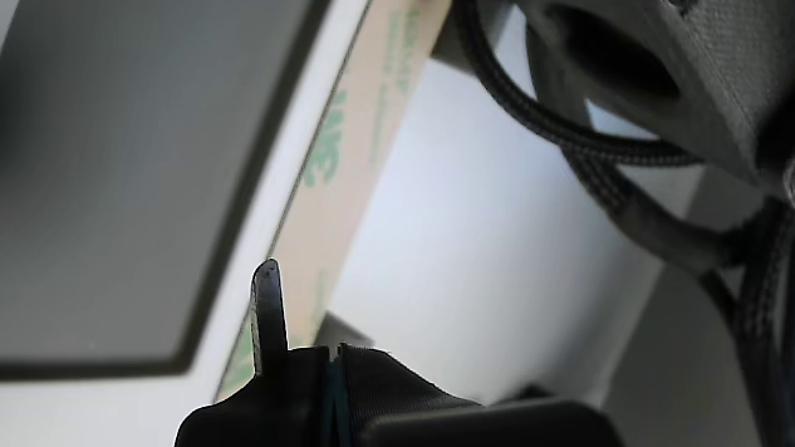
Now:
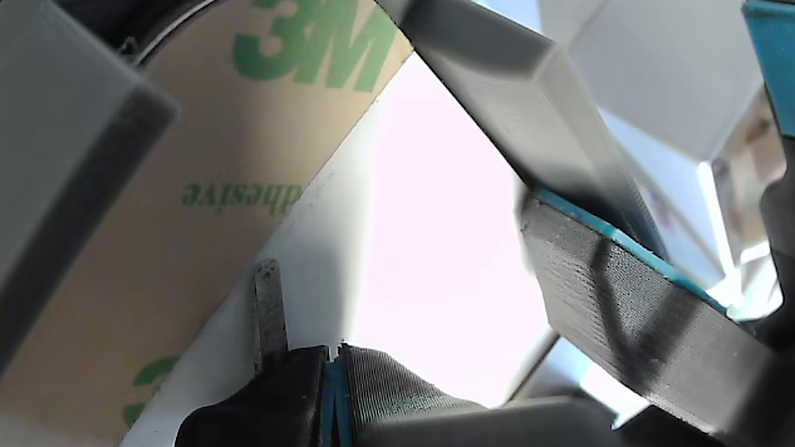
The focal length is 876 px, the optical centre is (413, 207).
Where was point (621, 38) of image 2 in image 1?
out of view
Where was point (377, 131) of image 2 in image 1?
out of view
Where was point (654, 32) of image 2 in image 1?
out of view
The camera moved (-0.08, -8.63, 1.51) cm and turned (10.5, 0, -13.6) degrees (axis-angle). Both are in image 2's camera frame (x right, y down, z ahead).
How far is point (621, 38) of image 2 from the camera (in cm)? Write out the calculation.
Match in image 1: out of view, so can't triangulate
Depth ≈ 33.0 cm
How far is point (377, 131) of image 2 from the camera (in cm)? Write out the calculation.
Match in image 1: out of view, so can't triangulate
Depth ≈ 11.5 cm
